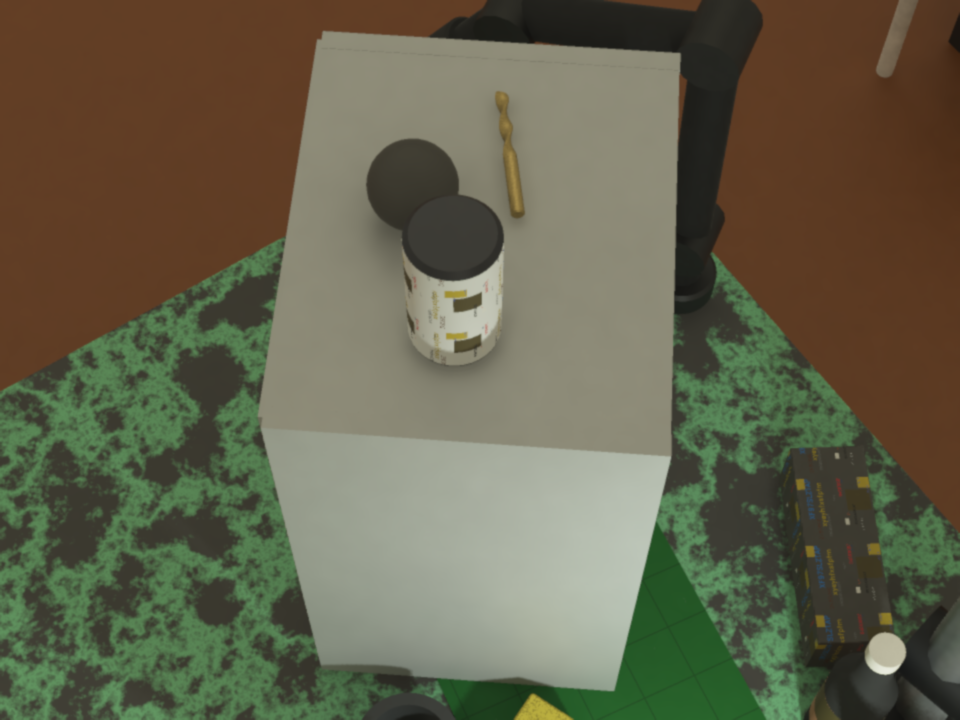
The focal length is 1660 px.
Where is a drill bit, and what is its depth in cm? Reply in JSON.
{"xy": [510, 158], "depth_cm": 122.8}
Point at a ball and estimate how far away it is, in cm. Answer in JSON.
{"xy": [408, 179], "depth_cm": 115.5}
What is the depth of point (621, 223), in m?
1.213
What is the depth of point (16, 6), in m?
2.844
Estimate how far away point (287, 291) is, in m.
1.184
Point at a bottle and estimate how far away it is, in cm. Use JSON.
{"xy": [861, 683], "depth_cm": 140.1}
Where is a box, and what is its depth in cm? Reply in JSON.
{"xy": [834, 552], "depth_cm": 157.3}
